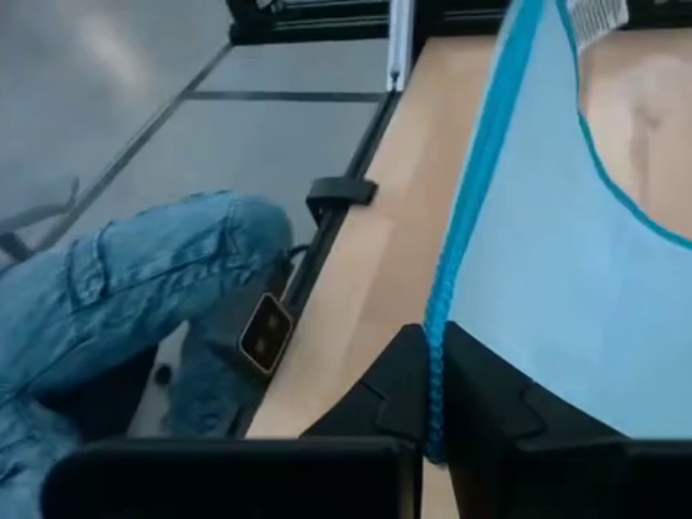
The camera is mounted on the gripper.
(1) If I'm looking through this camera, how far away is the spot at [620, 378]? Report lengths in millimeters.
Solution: I'd estimate 249 millimeters.
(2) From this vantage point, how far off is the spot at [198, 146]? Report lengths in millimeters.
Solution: 1679 millimeters.
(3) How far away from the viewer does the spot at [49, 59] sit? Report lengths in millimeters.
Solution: I'd estimate 2339 millimeters.
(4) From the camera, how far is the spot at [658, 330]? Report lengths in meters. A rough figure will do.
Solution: Its depth is about 0.26 meters.
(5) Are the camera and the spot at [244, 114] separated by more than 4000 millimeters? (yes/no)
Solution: no
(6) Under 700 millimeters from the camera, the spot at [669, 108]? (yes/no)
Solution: yes
